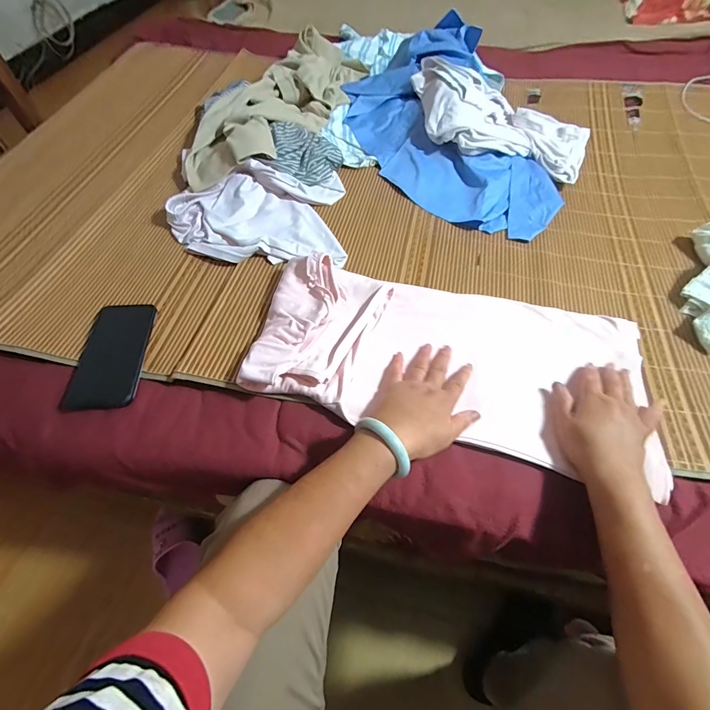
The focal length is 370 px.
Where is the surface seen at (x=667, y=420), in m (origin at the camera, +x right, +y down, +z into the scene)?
(0.392, 0.082, 0.467)

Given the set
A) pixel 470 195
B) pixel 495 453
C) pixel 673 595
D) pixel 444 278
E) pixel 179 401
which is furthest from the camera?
pixel 470 195

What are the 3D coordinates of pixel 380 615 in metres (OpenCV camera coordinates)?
(0.048, 0.493, 0.706)

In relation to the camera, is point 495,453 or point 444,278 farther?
point 444,278

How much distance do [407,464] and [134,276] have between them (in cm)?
52.2

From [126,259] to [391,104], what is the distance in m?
0.655

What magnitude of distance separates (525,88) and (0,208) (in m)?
1.189

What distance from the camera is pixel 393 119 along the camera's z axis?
2.715 ft

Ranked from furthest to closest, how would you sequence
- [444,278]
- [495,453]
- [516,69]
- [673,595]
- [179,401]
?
[516,69], [444,278], [179,401], [495,453], [673,595]

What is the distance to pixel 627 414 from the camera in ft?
1.395

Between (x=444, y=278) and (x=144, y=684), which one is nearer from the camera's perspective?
(x=144, y=684)

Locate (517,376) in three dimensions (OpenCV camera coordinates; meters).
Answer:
(0.219, 0.029, 0.502)

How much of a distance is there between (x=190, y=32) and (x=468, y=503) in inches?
56.86

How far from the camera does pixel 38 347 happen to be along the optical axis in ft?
1.687

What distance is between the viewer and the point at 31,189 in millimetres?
717

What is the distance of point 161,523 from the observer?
78.8cm

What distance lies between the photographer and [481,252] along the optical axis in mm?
636

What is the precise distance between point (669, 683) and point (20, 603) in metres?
1.064

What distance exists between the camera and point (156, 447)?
0.453 meters

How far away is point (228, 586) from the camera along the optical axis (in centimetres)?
31.3

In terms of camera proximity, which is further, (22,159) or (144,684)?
(22,159)

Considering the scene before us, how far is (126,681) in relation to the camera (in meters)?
0.232

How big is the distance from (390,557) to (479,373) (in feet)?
0.988
